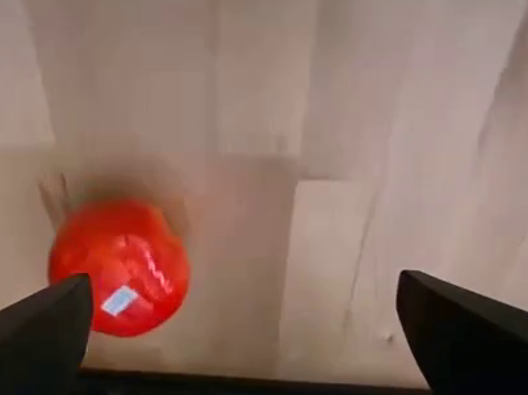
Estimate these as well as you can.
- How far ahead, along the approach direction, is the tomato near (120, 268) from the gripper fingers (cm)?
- 10.4 cm.
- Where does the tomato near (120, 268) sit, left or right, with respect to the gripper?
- Left.
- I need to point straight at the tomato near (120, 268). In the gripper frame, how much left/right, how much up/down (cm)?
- Left: 5.4 cm / down: 4.5 cm.
